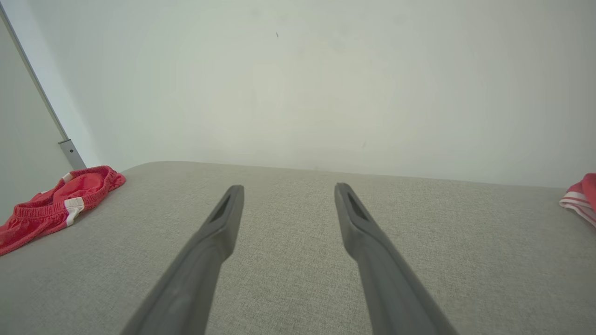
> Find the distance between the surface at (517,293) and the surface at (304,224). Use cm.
19.3
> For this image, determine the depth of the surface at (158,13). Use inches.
22.7
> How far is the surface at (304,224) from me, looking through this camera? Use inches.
10.6
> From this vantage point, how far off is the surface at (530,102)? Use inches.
14.7
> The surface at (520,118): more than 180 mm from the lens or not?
yes
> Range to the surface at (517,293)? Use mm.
168
